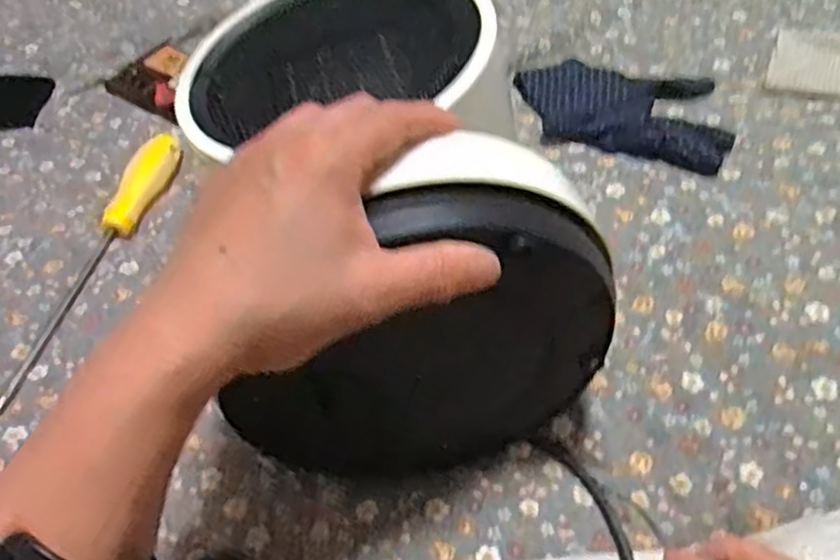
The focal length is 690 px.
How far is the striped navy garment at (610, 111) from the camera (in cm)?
51.4
